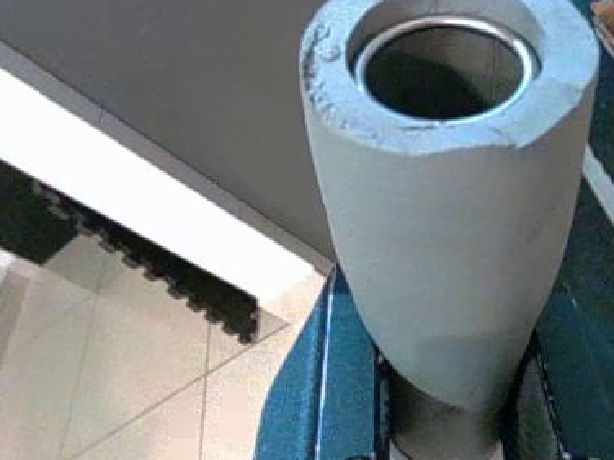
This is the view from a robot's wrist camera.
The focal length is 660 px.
- Which of the spot at (x=556, y=43) and the spot at (x=84, y=149) is the camera farther from?
- The spot at (x=84, y=149)
- How far is the spot at (x=609, y=7) to the spot at (x=151, y=77)?
- Approximately 69.9 cm
- How far does the camera sit from the spot at (x=200, y=211)?
- Approximately 116.8 cm
- Find the distance between the spot at (x=554, y=54) and the camera.
- Approximately 6.0 cm
